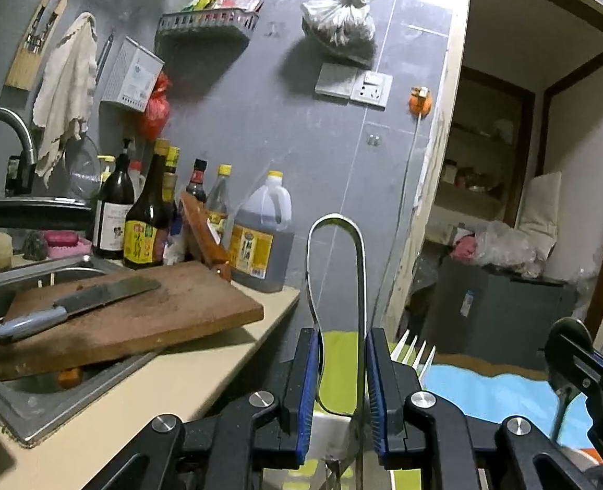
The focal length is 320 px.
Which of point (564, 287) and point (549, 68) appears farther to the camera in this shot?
point (549, 68)

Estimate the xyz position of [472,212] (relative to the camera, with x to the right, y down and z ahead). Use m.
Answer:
(1.096, -0.218, 1.854)

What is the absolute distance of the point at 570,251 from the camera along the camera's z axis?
1.081 meters

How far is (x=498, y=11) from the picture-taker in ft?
3.696

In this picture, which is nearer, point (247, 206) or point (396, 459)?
point (396, 459)

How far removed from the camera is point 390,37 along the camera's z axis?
0.651m

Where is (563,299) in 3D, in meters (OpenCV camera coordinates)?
(1.043, 0.216, 0.957)

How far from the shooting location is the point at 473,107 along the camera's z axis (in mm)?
1767

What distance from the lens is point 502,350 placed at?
1002 mm

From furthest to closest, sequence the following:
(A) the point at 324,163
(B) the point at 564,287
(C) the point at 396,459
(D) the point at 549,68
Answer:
1. (D) the point at 549,68
2. (B) the point at 564,287
3. (A) the point at 324,163
4. (C) the point at 396,459

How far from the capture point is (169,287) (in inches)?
18.41

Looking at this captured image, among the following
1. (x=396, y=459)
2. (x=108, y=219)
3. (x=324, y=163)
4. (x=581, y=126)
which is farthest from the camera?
(x=581, y=126)

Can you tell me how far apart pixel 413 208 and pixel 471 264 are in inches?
25.77

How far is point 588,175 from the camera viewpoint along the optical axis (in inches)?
39.30

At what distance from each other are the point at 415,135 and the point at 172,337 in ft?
2.084

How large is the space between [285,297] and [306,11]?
64.7cm

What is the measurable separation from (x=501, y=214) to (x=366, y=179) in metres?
1.556

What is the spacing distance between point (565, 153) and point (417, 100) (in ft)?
4.227

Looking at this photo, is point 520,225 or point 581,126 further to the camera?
point 520,225

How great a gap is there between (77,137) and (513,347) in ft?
4.910

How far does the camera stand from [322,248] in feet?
2.409

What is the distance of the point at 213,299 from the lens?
0.431 metres

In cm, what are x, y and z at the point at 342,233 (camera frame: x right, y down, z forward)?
(9.4, -2.6, 72.2)
